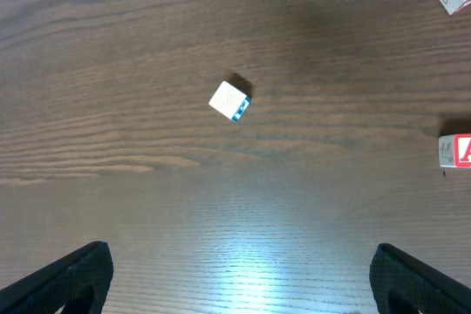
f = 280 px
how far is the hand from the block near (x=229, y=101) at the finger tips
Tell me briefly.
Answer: Measured from the fingertips, the block near (x=229, y=101) is 22.2 centimetres away.
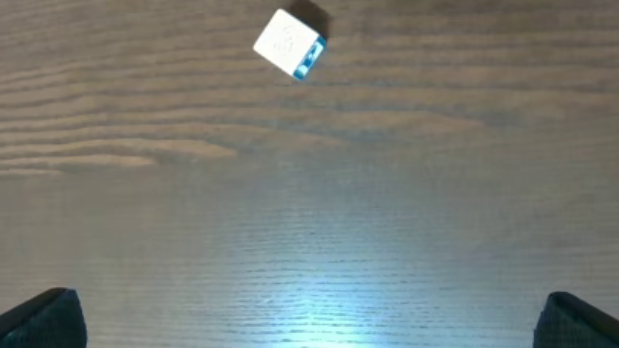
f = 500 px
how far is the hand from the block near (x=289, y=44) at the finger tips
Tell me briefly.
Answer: Measured from the fingertips, the block near (x=289, y=44) is 22.2 centimetres away.
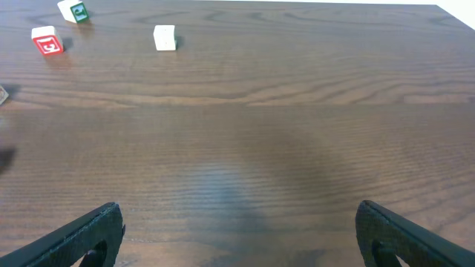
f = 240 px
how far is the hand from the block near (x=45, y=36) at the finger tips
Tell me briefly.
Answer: Measured from the fingertips, the block near (x=45, y=36) is 42.4 centimetres away.
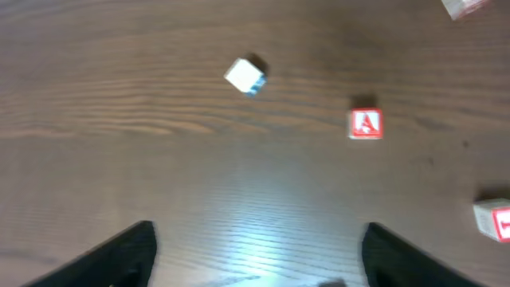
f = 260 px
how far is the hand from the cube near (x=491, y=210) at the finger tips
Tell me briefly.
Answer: Measured from the fingertips, the cube near (x=491, y=210) is 27.8 centimetres away.
